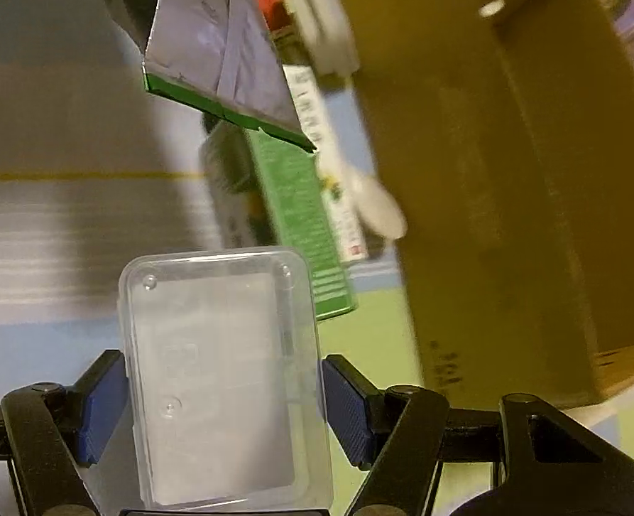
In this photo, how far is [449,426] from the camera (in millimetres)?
89

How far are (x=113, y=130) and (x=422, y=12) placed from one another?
18.1cm

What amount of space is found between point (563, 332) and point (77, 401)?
0.20m

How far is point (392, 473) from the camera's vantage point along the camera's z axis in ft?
0.23

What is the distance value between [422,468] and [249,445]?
0.06 meters

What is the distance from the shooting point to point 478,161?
0.25m

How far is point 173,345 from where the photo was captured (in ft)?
0.41

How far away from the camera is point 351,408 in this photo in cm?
11.0

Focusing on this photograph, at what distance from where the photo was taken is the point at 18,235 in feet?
0.69

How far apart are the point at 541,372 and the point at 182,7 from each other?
0.684 ft

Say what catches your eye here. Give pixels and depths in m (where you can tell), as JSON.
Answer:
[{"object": "green carton", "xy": [297, 215], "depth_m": 0.223}, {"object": "clear plastic box", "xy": [226, 372]}]

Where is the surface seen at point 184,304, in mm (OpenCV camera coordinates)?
(-32, 12, 128)

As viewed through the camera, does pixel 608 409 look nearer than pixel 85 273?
No

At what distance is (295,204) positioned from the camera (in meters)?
0.23

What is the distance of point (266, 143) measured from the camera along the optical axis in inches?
8.89

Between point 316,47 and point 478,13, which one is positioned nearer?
point 478,13

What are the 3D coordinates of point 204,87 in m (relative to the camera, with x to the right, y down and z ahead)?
(-0.026, -0.041, 0.120)

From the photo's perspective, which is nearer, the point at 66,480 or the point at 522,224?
the point at 66,480
